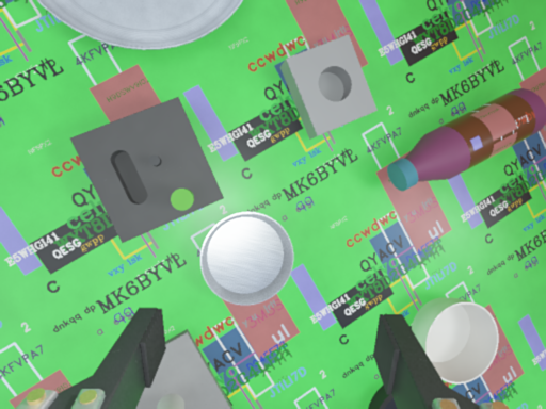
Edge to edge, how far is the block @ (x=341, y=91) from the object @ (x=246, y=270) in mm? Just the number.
88
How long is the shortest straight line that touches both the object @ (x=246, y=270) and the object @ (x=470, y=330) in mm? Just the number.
152
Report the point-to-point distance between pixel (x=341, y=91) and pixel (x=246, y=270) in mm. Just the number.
201
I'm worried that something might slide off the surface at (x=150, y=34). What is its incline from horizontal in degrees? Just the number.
18
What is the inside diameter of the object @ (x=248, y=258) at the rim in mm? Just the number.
85
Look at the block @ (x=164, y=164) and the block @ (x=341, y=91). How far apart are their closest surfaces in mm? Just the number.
103
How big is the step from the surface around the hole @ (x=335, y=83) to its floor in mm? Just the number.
19
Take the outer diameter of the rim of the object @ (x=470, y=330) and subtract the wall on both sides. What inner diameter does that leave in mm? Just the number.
82
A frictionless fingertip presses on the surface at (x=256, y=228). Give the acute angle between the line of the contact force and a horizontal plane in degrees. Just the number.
90
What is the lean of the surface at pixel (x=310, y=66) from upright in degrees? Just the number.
90
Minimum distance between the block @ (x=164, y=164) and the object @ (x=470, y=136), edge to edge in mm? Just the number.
166
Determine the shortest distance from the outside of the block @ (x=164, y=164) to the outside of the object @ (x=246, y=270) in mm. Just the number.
18
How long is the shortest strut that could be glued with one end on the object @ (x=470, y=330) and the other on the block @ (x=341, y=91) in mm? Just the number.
210
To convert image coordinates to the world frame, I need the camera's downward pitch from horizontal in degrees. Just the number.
78
